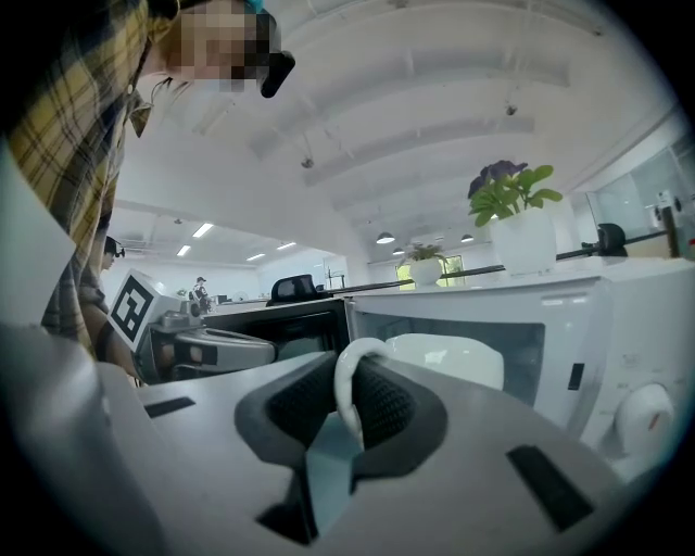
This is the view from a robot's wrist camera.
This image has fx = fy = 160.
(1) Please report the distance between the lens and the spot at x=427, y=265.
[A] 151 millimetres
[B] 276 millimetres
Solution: [B] 276 millimetres
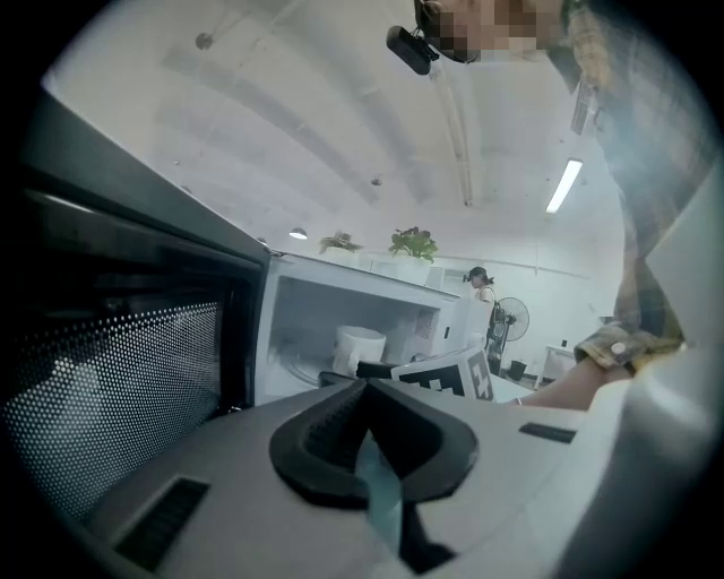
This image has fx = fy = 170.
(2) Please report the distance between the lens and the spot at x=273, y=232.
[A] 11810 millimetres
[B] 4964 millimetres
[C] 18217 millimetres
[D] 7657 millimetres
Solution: [B] 4964 millimetres
